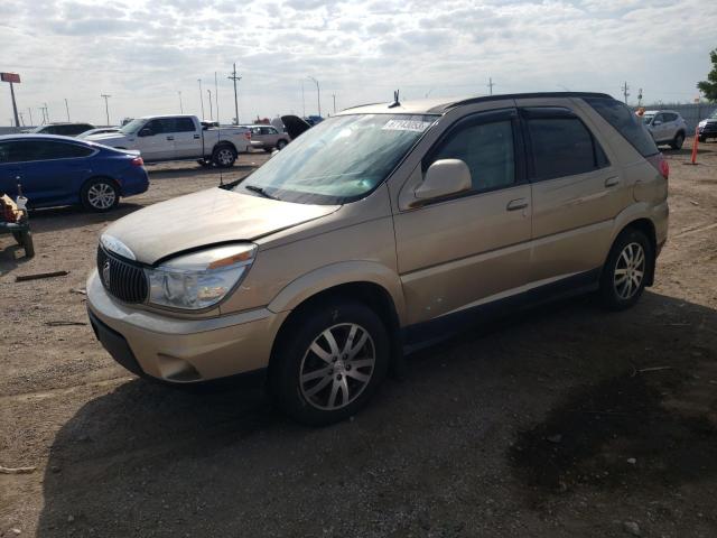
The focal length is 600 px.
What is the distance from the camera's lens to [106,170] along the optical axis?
11367 millimetres

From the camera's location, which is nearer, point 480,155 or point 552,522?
point 552,522

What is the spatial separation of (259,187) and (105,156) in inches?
332

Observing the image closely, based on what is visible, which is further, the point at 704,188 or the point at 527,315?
the point at 704,188

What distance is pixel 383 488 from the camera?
2.96 metres

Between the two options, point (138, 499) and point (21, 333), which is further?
point (21, 333)

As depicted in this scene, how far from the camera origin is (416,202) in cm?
357

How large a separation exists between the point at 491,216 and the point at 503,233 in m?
0.17

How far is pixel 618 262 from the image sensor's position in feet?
16.6

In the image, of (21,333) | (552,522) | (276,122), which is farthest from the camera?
(276,122)

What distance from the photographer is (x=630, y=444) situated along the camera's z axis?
3.29 meters

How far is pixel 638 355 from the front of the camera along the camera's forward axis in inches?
175

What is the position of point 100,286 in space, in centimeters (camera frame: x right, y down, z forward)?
(-159, 11, 370)

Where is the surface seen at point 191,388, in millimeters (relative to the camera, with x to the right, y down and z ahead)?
(-867, 618, 3115)

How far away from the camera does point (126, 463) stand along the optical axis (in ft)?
10.6

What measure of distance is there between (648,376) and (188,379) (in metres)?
3.04

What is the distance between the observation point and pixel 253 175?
4.57m

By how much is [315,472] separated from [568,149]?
304 centimetres

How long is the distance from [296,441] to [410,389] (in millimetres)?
938

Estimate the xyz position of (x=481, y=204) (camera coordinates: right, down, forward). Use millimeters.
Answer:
(798, -419, 3912)

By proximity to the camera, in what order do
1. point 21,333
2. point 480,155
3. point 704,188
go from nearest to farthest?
point 480,155 → point 21,333 → point 704,188

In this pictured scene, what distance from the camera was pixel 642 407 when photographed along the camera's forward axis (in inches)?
146

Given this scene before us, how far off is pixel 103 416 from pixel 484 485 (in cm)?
233
